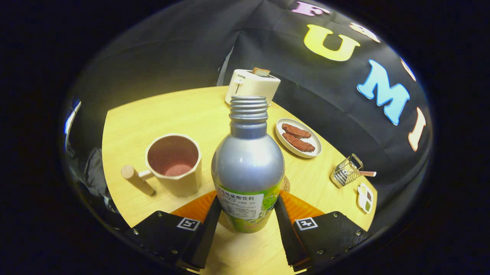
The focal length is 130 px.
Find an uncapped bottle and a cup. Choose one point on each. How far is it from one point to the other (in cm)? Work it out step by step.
Uncapped bottle: at (248, 168), depth ≈ 7.8 cm
Cup: at (174, 164), depth ≈ 22.2 cm
Gap in the image plane ≈ 15.5 cm
Depth gap = 22.2 - 7.8 = 14.4 cm
Distance = √(gap in the image plane² + depth gap²) = √(15.5² + 14.4²) = 21.2 cm
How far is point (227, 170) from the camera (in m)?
0.08
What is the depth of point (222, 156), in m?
0.09
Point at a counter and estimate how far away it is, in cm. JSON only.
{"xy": [191, 114], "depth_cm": 38.8}
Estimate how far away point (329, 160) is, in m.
0.40
